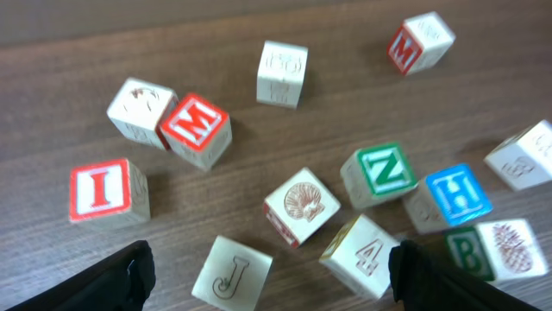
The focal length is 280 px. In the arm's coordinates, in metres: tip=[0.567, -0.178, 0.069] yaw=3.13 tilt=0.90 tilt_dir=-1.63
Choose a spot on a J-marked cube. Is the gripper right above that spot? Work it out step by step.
J-marked cube: at (228, 285)
Spot straight below the gripper: (268, 264)
Gap right in the image ≈ -0.018 m
Gap up in the image ≈ -0.009 m
Image right, in the arm's axes = (cos(yaw), sin(yaw)) = (cos(3.13), sin(3.13)) = (-1.000, 0.012)
Image up, in the arm's axes = (-sin(yaw), cos(yaw)) = (-0.012, -1.000)
Move = gap right × image right + gap up × image up = -0.018 × (-1.000, 0.012) + (-0.009) × (-0.012, -1.000) = (0.018, 0.009) m
Goal = tip + move = (0.567, -0.178) + (0.018, 0.009) = (0.585, -0.169) m
Distance to move = √(0.018² + 0.009²) = 0.02012 m
Lined up (within 0.02 m)? 0.02012 ≥ 0.02, so no
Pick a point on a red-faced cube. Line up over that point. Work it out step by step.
Red-faced cube: at (196, 129)
Spot straight below the gripper: (268, 264)
Gap right in the image ≈ -0.043 m
Gap up in the image ≈ 0.073 m
Image right, in the arm's axes = (cos(yaw), sin(yaw)) = (cos(3.13), sin(3.13)) = (-1.000, 0.012)
Image up, in the arm's axes = (-sin(yaw), cos(yaw)) = (-0.012, -1.000)
Move = gap right × image right + gap up × image up = -0.043 × (-1.000, 0.012) + 0.073 × (-0.012, -1.000) = (0.042, -0.074) m
Goal = tip + move = (0.567, -0.178) + (0.042, -0.074) = (0.609, -0.252) m
Distance to move = √(0.042² + (-0.074)²) = 0.085 m
Lined up before moving (within 0.02 m)? 0.085 ≥ 0.02, so no
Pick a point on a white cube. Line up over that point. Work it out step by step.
White cube: at (282, 67)
Spot straight below the gripper: (268, 264)
Gap right in the image ≈ 0.007 m
Gap up in the image ≈ 0.120 m
Image right, in the arm's axes = (cos(yaw), sin(yaw)) = (cos(3.13), sin(3.13)) = (-1.000, 0.012)
Image up, in the arm's axes = (-sin(yaw), cos(yaw)) = (-0.012, -1.000)
Move = gap right × image right + gap up × image up = 0.007 × (-1.000, 0.012) + 0.120 × (-0.012, -1.000) = (-0.008, -0.120) m
Goal = tip + move = (0.567, -0.178) + (-0.008, -0.120) = (0.559, -0.298) m
Distance to move = √((-0.008)² + (-0.120)²) = 0.120 m
Lined up before moving (within 0.02 m)? 0.120 ≥ 0.02, so no
